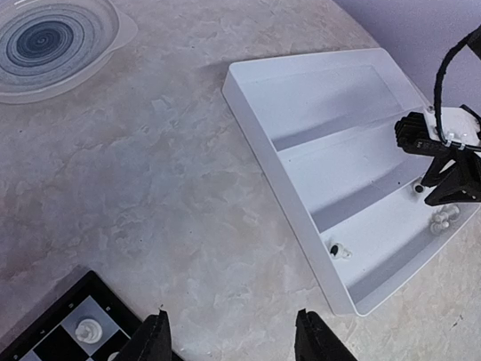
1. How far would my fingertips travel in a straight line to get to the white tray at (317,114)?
Approximately 30 cm
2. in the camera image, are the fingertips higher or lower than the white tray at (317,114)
Lower
